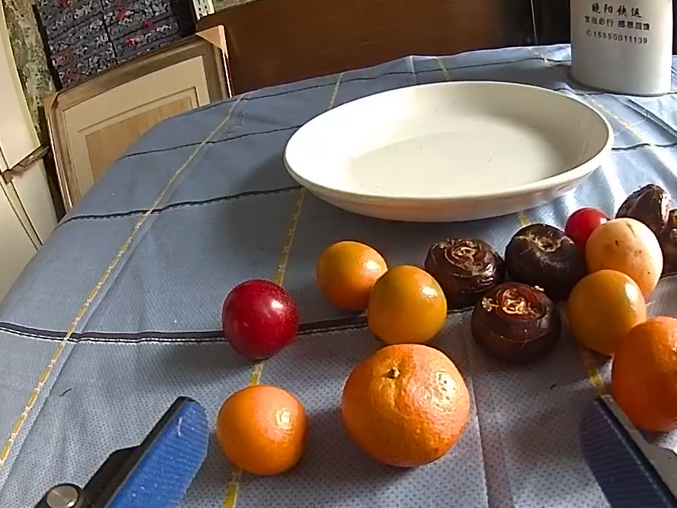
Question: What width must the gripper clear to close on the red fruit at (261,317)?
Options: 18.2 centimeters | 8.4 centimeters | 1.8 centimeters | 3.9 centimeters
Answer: 3.9 centimeters

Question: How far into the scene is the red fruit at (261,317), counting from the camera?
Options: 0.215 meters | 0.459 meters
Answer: 0.215 meters

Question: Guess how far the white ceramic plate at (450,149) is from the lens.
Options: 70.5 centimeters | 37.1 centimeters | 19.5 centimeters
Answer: 37.1 centimeters

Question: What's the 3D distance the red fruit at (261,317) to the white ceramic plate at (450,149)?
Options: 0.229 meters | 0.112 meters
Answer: 0.229 meters

